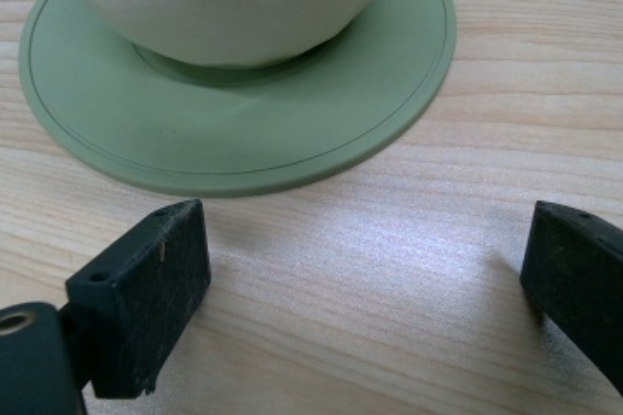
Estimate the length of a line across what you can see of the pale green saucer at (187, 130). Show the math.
True size ≈ 13.4 cm
Opposite edges: (28, 98), (431, 98)
Size in the image = 431 - 28 = 403 px
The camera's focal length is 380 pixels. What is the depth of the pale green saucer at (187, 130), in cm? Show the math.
Depth = focal length · true size / size in the image = 380 · 13.4 / 403 = 12.6 cm
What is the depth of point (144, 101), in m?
0.122
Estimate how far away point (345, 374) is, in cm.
8.9
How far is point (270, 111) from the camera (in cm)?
12.0
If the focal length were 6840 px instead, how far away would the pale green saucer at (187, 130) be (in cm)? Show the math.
Depth = focal length · true size / size in the image = 6840 · 13.4 / 403 = 227.4 cm
